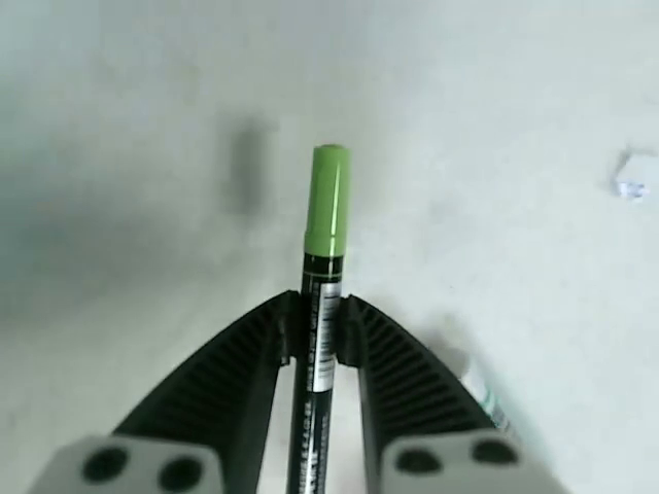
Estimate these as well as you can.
The camera's distance to the small white scrap at x=630, y=175 comes out to 144 millimetres.
From where the picture was taken, the point at x=352, y=181 is about 138 millimetres away.
The depth of the marker at x=327, y=211 is 121 millimetres.
The small white scrap at x=630, y=175 and the marker at x=327, y=211 sit about 97 millimetres from each other.
The camera is separated from the point at x=354, y=96 by 130 millimetres.
The estimated depth of the point at x=300, y=338 from the camera is 129 millimetres.
Taking depth into account, the point at x=109, y=85 and the point at x=300, y=338 are 85 millimetres apart.
From the viewpoint of this photo, the point at x=259, y=209 is 137 millimetres away.
